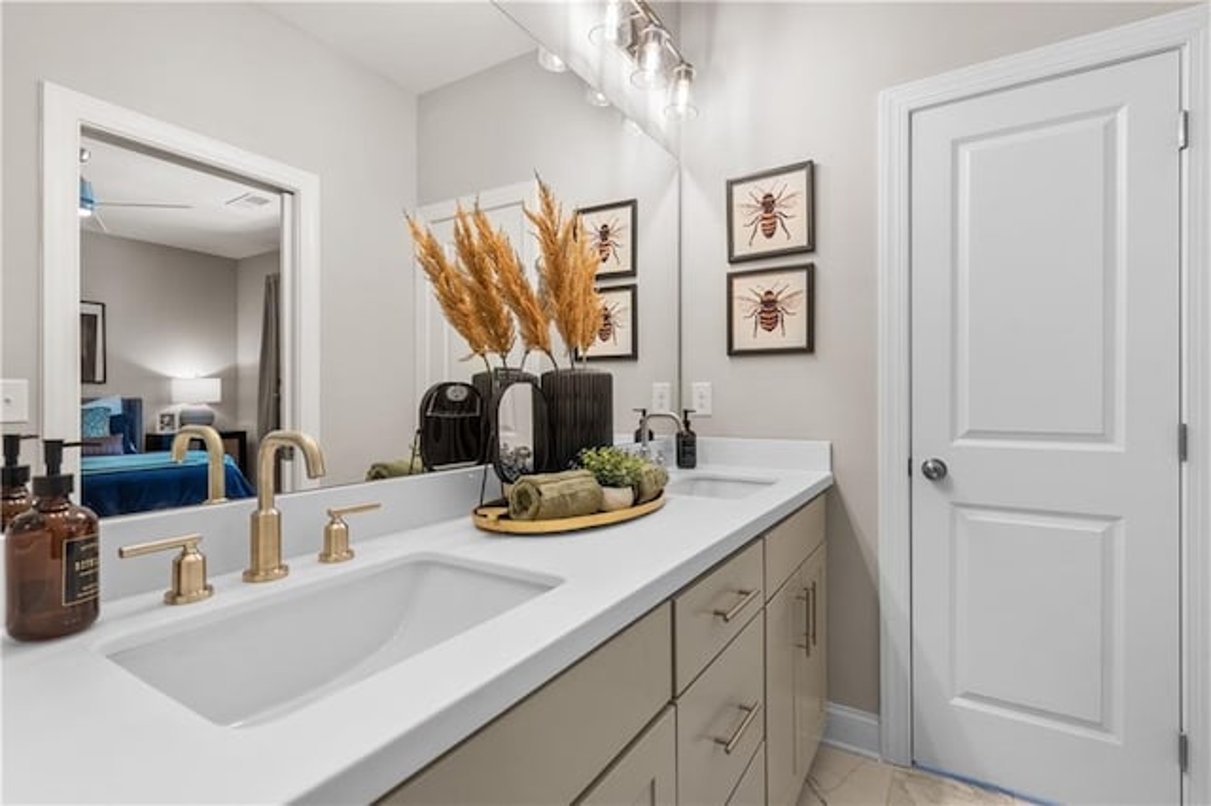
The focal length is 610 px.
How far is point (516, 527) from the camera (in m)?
1.155
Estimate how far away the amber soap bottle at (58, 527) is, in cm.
63.9
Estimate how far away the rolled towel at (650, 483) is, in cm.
136.1
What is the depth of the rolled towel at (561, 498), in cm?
115.8
